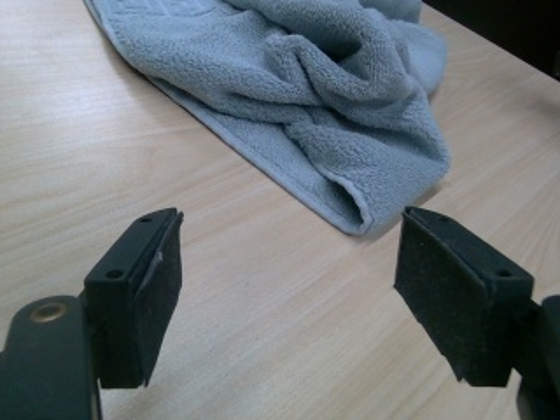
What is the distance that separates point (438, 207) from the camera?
0.26 meters

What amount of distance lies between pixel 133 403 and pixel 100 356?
0.07 meters

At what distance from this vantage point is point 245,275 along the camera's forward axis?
0.17 m

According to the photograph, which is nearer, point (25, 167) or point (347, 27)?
point (25, 167)

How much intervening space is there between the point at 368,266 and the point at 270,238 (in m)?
0.05

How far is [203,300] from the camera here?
0.16 meters

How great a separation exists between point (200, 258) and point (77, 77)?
0.15 m

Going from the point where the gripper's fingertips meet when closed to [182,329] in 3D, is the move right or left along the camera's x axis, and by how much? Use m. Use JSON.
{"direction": "left", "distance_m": 0.040}

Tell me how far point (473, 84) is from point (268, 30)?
0.872 ft

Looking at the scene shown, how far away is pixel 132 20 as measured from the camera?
26.7 cm

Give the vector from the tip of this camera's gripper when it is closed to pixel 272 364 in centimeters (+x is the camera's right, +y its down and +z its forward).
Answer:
(-0.5, 5.4, 3.7)

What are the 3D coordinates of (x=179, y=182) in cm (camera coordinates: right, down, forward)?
(-5.3, -1.4, 19.7)

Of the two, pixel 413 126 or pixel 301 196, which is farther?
pixel 413 126

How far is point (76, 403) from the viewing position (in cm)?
4.7

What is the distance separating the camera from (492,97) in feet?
1.39

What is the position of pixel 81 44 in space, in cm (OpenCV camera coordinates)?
(-13.6, -11.3, 25.0)

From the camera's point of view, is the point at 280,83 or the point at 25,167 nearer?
the point at 25,167

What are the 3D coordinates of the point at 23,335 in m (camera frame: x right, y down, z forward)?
(-0.042, 0.020, 0.059)

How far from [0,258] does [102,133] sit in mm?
86

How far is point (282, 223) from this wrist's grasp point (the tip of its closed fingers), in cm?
8.9

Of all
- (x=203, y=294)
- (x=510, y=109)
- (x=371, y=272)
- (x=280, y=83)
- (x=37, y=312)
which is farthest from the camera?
(x=510, y=109)

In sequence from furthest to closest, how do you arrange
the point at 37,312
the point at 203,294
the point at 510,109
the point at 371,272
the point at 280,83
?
the point at 510,109
the point at 280,83
the point at 371,272
the point at 203,294
the point at 37,312

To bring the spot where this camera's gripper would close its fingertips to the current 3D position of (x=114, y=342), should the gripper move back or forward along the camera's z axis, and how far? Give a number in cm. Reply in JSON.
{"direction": "back", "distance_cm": 4.5}

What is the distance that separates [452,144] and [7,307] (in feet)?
1.05

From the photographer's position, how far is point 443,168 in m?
0.26

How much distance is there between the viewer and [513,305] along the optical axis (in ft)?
0.23

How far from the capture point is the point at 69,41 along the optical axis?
249mm
